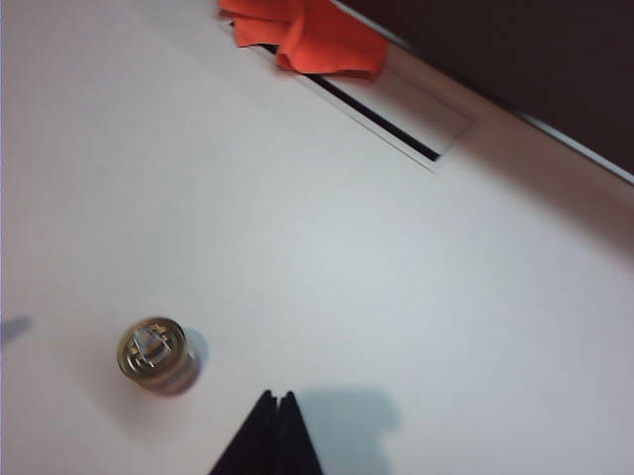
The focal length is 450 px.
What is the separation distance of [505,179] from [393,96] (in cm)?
18.4

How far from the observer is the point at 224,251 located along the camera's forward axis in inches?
19.28

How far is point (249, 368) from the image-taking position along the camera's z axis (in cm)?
43.2

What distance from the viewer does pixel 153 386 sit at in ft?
1.23

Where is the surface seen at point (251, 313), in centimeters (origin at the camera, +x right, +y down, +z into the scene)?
(-7.3, 7.9, 45.8)

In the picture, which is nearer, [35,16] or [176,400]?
[176,400]

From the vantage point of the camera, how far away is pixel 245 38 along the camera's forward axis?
0.65 meters

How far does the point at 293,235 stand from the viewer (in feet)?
1.65

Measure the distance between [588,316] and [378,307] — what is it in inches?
8.65

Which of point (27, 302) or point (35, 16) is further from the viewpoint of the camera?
point (35, 16)

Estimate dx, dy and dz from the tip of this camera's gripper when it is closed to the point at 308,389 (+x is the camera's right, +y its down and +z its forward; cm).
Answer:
(-0.4, 10.8, 33.0)

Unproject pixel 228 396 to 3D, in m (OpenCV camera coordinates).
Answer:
(-0.088, 0.149, 0.419)

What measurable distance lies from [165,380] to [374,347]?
19.6cm

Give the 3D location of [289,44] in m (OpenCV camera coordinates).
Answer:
(-0.044, -0.256, 0.601)

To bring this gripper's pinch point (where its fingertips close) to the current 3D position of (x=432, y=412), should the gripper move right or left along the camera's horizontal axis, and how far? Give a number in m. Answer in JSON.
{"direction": "right", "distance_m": 0.111}

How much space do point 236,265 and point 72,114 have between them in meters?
0.30

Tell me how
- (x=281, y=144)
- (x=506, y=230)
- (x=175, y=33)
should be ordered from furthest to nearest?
1. (x=175, y=33)
2. (x=281, y=144)
3. (x=506, y=230)

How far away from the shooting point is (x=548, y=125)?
59.1 cm

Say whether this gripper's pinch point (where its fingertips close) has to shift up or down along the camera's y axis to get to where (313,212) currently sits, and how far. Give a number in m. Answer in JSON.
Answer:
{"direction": "up", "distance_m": 0.065}

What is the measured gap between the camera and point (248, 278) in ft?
1.56

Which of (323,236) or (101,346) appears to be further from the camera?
(323,236)

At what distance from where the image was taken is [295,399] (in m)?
0.42

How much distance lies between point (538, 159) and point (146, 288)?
48.8 cm

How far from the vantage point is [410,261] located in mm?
493

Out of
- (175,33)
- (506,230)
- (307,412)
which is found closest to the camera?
(307,412)

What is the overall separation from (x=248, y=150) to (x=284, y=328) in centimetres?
23.0

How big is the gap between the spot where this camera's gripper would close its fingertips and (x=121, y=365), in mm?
315
